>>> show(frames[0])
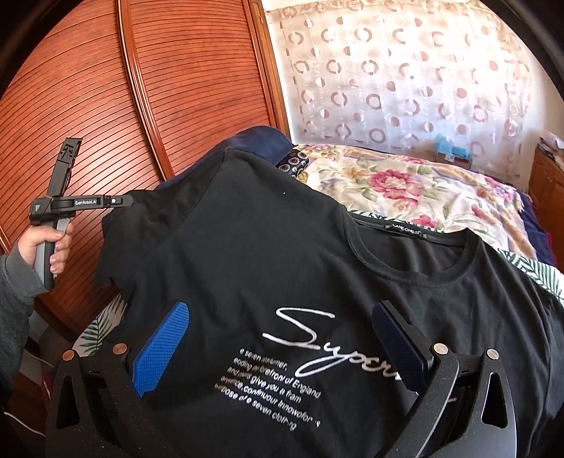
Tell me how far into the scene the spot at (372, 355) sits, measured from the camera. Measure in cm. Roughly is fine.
16 centimeters
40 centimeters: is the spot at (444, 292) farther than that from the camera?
no
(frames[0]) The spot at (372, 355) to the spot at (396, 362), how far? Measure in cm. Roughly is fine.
9 centimeters
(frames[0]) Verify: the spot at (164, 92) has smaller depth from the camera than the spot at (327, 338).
no
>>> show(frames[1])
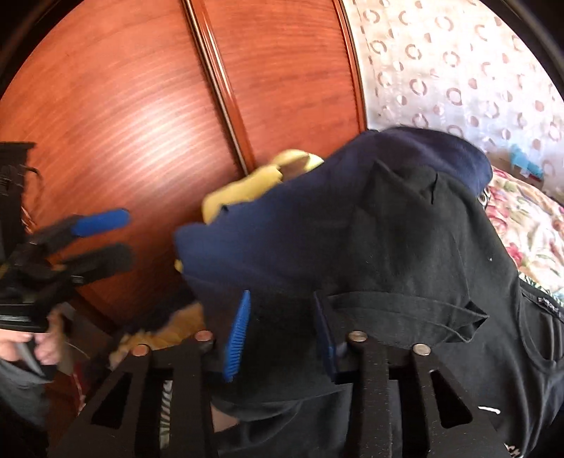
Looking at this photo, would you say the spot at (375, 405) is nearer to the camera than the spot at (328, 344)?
yes
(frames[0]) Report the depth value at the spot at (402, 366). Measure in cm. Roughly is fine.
8 centimeters
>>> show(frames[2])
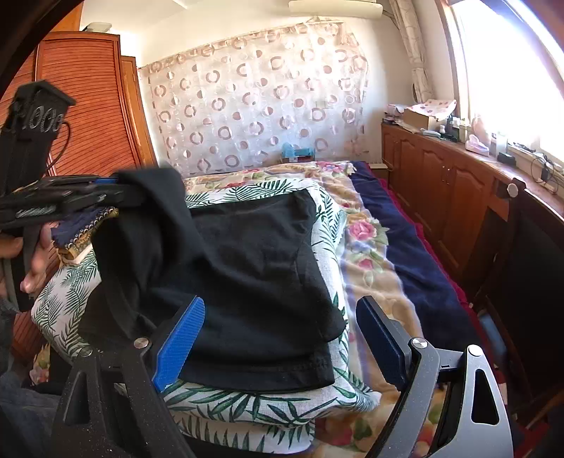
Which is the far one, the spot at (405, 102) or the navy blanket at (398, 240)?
the spot at (405, 102)
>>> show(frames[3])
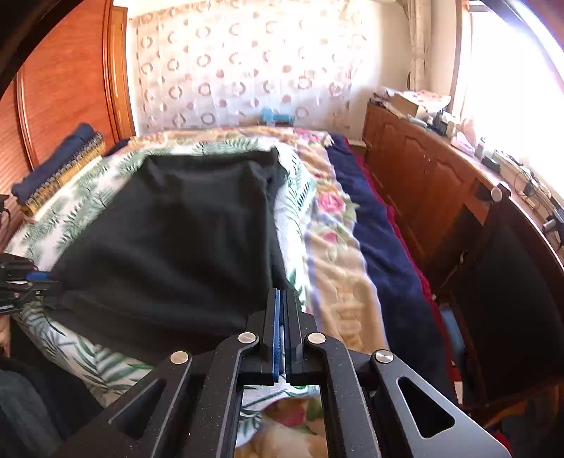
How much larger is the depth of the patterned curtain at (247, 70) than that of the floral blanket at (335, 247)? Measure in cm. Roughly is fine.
99 centimeters
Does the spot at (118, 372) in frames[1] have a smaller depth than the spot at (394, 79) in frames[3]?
yes
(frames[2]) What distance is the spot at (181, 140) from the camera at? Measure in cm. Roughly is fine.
204 centimeters
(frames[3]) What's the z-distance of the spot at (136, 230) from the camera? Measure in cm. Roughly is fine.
23 centimeters
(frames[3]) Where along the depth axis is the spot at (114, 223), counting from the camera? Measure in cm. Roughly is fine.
24 centimeters
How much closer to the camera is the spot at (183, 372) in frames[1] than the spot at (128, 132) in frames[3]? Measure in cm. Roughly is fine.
167 centimeters
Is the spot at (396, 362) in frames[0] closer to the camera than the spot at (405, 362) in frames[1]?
no
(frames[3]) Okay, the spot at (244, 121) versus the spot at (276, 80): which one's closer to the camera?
the spot at (276, 80)
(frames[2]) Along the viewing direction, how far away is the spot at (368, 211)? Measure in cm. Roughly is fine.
86 centimeters
